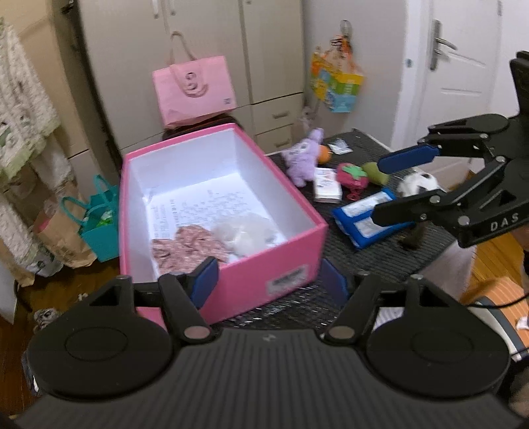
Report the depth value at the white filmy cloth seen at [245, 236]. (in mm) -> 324
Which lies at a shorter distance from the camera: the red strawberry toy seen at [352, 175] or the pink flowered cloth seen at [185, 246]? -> pink flowered cloth
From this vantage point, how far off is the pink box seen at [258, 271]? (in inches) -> 9.2
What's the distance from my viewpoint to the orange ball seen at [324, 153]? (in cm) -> 48.7
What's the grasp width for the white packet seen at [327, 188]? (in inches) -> 2.0
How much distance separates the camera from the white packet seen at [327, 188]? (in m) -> 0.420
